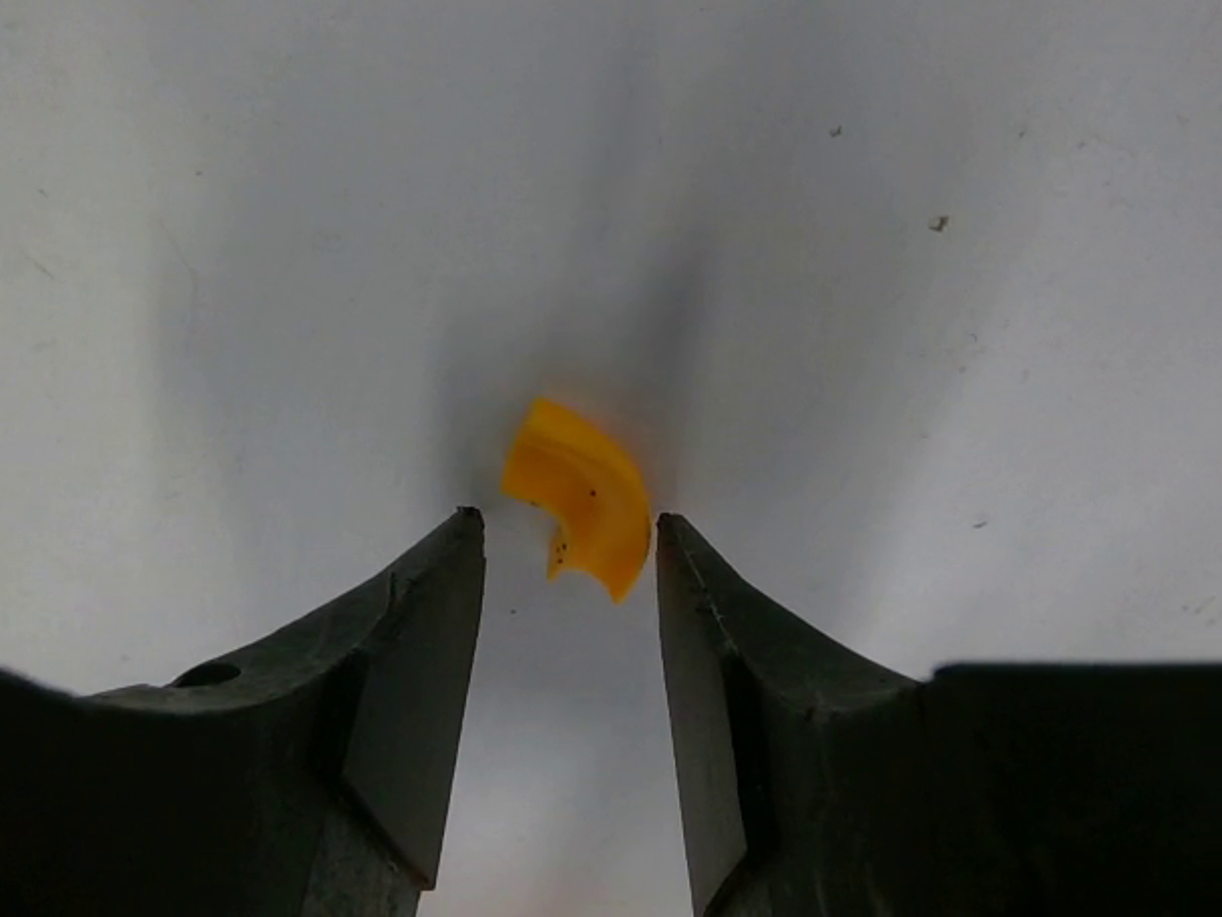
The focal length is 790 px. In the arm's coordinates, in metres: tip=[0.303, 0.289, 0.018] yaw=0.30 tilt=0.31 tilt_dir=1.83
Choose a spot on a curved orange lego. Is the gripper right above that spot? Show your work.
Curved orange lego: pixel (567, 469)
Spot straight below the gripper: (567, 528)
Gap right in the picture ≈ 0.000 m
Gap up in the picture ≈ 0.014 m
Picture right, in the arm's axes = (cos(yaw), sin(yaw)) = (cos(0.30), sin(0.30)) = (0.955, 0.296)
Picture up, in the arm's axes = (-sin(yaw), cos(yaw)) = (-0.296, 0.955)
Move = gap right · picture right + gap up · picture up = 0.000 · (0.955, 0.296) + 0.014 · (-0.296, 0.955) = (-0.004, 0.013) m
Goal = tip + move = (0.303, 0.289) + (-0.004, 0.013) = (0.299, 0.302) m
Distance to move = √((-0.004)² + 0.013²) = 0.014 m
Lined up (within 0.02 m)? 0.014 < 0.02, so yes
